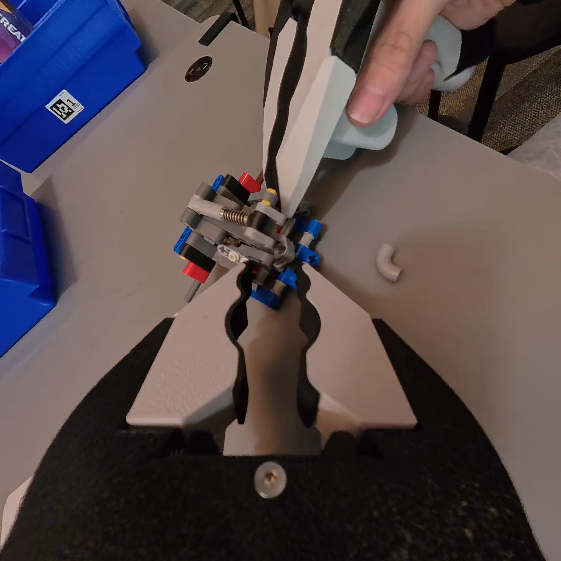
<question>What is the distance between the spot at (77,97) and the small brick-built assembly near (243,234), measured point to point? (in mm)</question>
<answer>469 mm or so.</answer>
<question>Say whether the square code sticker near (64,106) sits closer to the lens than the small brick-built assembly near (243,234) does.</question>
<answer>Nope</answer>
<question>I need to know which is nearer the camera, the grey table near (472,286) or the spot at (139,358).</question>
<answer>Closer: the spot at (139,358)</answer>
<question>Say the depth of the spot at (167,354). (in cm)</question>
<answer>Maybe 8 cm.</answer>
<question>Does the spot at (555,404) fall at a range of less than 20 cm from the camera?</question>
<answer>Yep</answer>
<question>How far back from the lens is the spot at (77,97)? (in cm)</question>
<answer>Approximately 41 cm.</answer>
